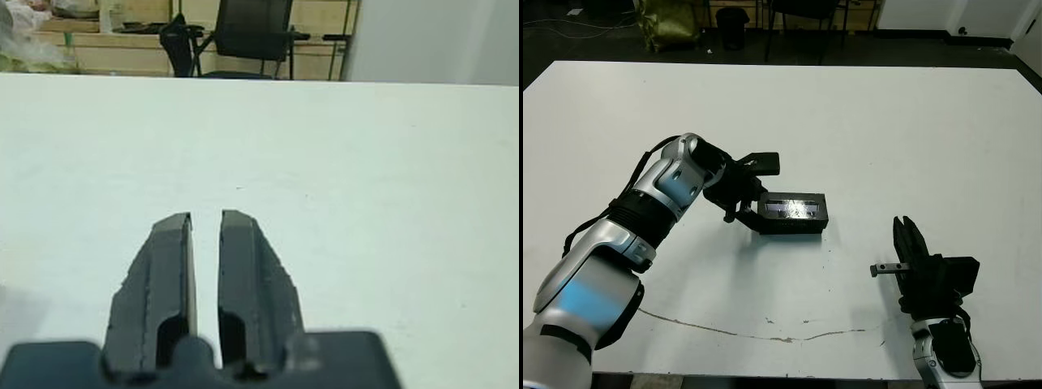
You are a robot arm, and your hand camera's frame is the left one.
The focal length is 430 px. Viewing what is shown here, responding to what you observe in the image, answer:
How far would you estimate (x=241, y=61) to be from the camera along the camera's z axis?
258.7 cm

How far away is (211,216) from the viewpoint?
0.888ft

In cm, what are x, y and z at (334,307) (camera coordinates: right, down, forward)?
(3.4, 5.2, 19.9)

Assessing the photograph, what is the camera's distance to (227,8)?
244.9 centimetres

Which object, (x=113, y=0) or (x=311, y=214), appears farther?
(x=113, y=0)

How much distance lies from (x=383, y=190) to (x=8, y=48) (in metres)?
2.692

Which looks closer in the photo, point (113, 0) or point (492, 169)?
point (492, 169)

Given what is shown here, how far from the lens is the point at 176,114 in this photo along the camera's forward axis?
0.481m

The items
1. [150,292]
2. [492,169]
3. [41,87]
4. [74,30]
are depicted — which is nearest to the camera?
[150,292]

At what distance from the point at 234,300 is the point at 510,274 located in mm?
210

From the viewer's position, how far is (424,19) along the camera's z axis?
2.567 m

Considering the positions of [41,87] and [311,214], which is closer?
[311,214]

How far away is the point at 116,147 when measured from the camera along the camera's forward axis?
0.373 m

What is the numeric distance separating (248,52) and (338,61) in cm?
61.8

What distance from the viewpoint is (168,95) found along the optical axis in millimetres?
552

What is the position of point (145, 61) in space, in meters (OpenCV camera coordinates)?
(-0.697, -0.806, 2.632)

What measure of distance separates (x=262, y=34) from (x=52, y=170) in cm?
225.6

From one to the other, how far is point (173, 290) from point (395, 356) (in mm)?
128

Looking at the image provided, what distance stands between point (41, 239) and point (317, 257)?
0.156 meters

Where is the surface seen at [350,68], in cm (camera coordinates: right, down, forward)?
(52.3, -72.7, 268.4)

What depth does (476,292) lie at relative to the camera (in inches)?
8.71

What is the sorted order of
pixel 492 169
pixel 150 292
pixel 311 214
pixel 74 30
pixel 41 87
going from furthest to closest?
pixel 74 30, pixel 41 87, pixel 492 169, pixel 311 214, pixel 150 292

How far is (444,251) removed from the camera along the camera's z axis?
10.02 inches
